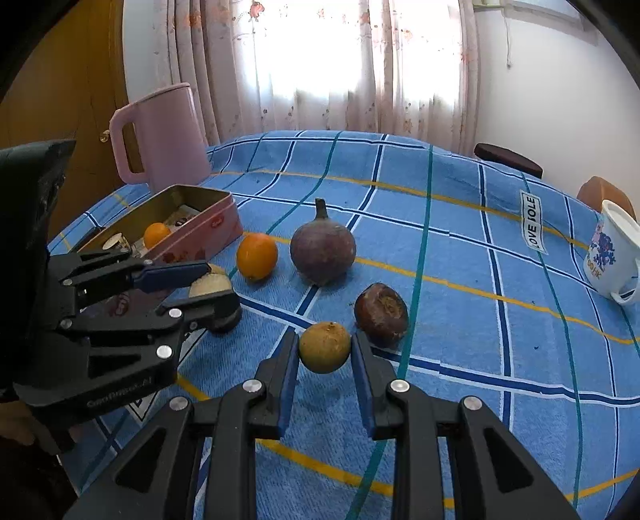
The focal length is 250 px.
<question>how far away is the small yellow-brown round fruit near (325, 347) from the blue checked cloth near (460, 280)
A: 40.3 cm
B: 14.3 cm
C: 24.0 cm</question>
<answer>B</answer>
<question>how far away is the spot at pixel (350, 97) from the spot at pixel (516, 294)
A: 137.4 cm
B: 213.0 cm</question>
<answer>A</answer>
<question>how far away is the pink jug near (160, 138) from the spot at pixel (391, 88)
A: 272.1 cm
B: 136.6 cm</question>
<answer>B</answer>
